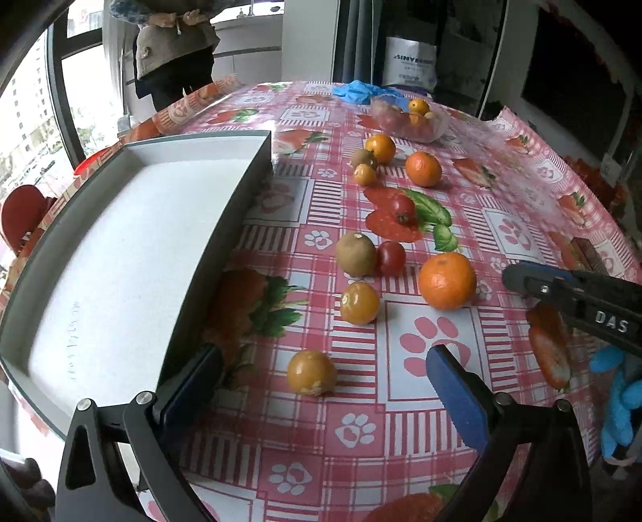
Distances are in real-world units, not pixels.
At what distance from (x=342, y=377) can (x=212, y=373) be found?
0.064 m

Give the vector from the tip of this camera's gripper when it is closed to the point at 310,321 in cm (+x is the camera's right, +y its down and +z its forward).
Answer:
(-0.7, -0.9, 0.8)

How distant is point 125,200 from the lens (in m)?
0.190

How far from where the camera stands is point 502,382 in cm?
11.6

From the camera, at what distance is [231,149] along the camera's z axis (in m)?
0.227

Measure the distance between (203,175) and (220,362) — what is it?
0.195 metres

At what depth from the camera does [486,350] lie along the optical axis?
130 millimetres

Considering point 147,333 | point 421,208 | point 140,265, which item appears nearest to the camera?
point 147,333

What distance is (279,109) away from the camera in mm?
362

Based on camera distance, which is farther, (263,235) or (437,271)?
(263,235)

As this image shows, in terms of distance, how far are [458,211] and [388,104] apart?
0.579 feet

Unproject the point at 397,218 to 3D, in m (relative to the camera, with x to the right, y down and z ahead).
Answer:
(0.057, -0.044, 0.183)

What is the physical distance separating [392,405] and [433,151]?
328 mm

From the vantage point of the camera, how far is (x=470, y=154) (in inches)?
12.40

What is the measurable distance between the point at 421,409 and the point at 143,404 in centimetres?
12.6

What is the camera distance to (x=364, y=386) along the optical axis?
0.385 ft

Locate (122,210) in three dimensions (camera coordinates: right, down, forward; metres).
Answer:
(-0.201, -0.064, 0.180)

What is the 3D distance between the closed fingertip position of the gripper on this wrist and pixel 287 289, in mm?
38

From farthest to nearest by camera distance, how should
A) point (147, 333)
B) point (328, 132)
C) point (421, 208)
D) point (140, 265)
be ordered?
1. point (328, 132)
2. point (421, 208)
3. point (140, 265)
4. point (147, 333)

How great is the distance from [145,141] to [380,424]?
0.355 meters

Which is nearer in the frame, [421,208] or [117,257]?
[117,257]

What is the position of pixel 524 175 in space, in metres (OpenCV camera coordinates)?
(0.373, -0.185, 0.320)

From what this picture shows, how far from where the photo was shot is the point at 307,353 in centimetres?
10.8

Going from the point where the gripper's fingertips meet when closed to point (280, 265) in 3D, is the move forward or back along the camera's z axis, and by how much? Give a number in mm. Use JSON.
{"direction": "forward", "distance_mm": 29}

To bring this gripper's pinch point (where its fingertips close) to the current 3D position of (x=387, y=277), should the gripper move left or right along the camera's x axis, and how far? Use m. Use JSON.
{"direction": "right", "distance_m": 0.042}

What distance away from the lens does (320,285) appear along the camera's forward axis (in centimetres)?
15.2

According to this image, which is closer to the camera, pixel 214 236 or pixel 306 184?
pixel 214 236
